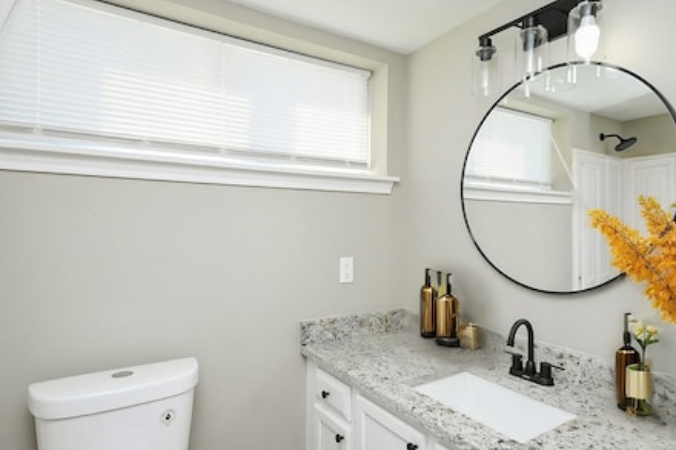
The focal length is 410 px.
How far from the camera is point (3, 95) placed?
4.81 feet

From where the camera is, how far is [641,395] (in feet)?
3.69

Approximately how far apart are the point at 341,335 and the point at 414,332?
39 cm

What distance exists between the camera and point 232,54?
1879mm

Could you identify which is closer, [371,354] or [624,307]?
[624,307]

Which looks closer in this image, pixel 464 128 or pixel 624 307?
pixel 624 307

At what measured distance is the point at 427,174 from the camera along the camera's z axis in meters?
2.08

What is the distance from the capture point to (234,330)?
174cm

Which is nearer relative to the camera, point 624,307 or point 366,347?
point 624,307

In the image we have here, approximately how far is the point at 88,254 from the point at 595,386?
1.81m

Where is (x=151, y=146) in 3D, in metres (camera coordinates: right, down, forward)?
(-0.76, -0.32, 1.71)

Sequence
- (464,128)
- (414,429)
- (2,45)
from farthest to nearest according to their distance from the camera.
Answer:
(464,128), (2,45), (414,429)

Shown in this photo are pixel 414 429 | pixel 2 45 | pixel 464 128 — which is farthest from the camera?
pixel 464 128

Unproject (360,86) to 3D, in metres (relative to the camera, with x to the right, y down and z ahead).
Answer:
(0.12, -0.73, 2.23)

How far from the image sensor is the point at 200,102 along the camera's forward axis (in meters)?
1.80

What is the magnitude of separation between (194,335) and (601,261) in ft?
4.98

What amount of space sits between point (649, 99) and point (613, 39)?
249mm

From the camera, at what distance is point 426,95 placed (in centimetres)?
209

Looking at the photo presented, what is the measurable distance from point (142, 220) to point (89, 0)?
2.80 feet

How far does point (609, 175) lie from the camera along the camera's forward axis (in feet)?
4.42

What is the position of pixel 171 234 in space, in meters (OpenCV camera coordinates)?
(-0.65, 0.04, 1.62)

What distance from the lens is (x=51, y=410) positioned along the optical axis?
1.22 meters

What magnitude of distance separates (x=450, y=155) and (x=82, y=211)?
1.54 m
